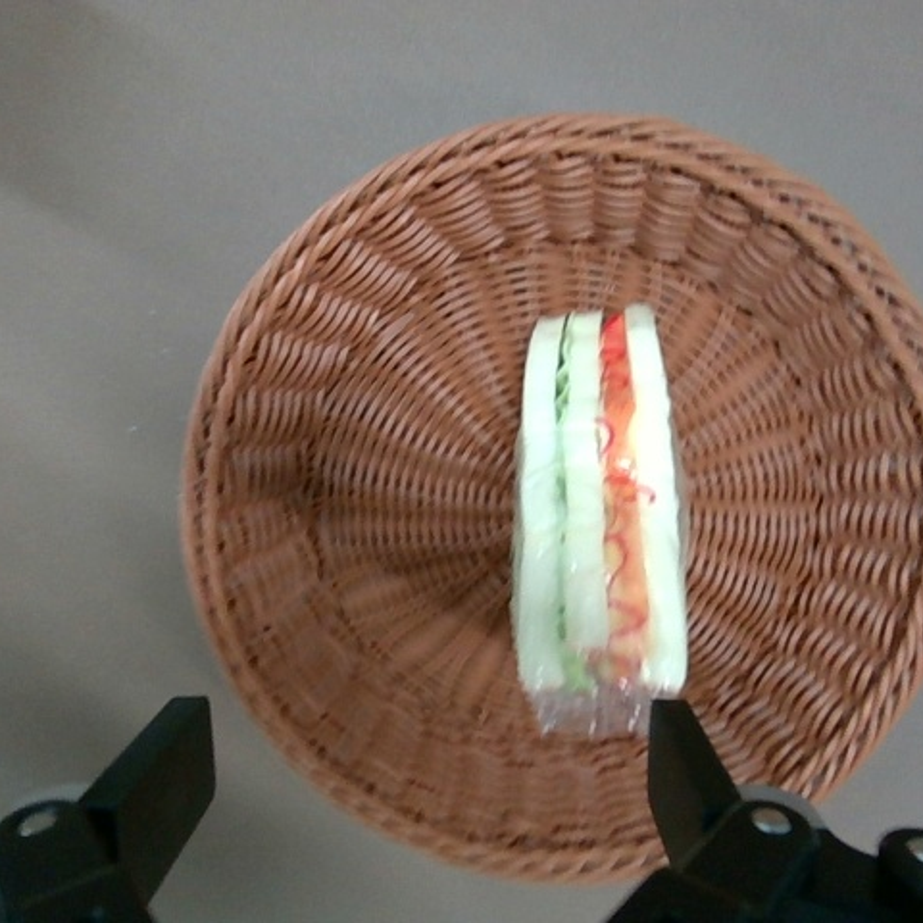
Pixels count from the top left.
Lining the jaws up with the sandwich at pixel x=604, y=508 requires a translation of 0.05 m to the right and 0.03 m up.
Right now, the basket at pixel x=312, y=577 is 0.17 m from the gripper tips.
Along the gripper's pointing direction, the sandwich at pixel x=604, y=508 lies ahead of the fingertips by 0.07 m.
